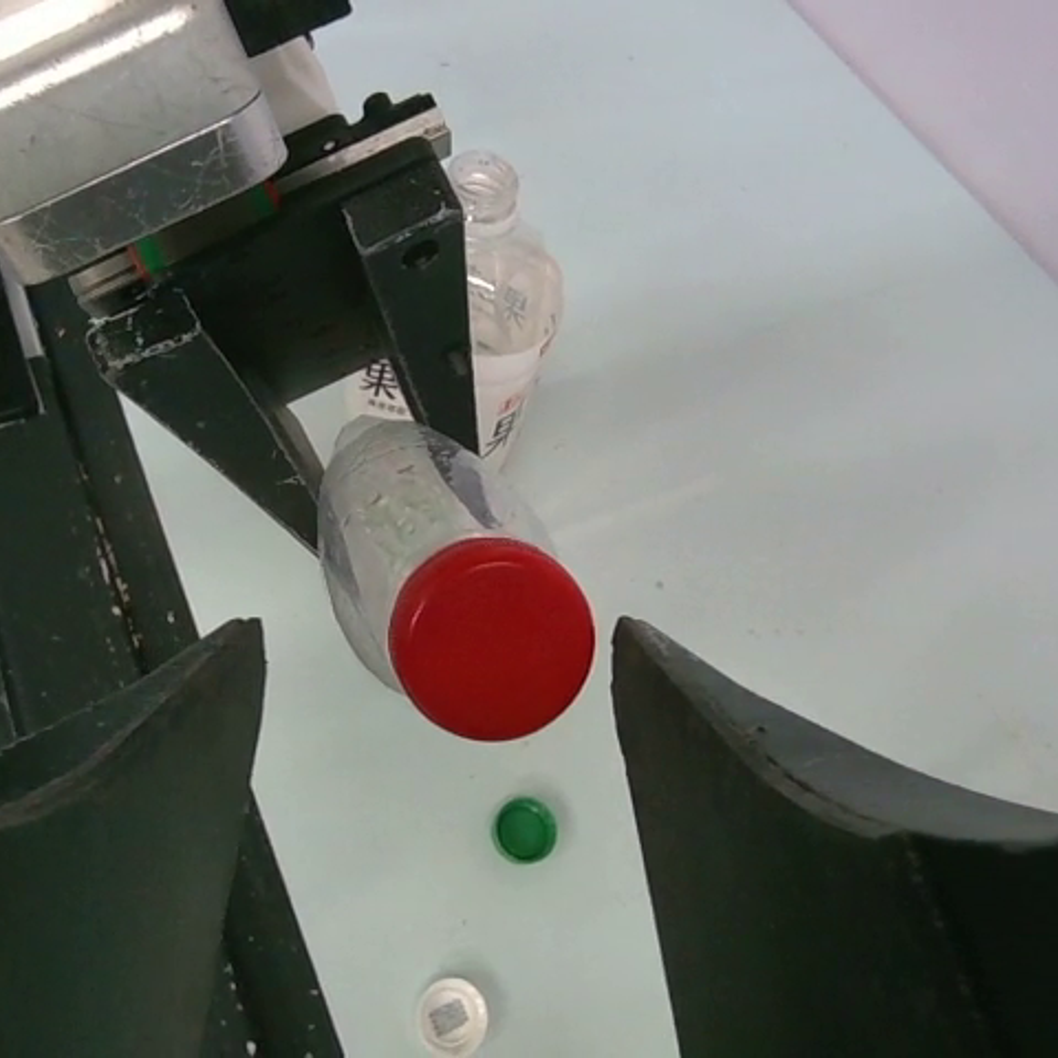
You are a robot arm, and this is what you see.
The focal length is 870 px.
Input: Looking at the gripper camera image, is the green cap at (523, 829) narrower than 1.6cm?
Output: no
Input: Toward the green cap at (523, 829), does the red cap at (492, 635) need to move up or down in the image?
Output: down
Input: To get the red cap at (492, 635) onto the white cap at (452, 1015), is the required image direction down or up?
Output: down
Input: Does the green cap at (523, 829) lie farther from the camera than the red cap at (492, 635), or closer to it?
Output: farther
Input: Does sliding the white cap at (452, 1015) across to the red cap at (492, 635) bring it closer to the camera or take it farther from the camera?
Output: closer
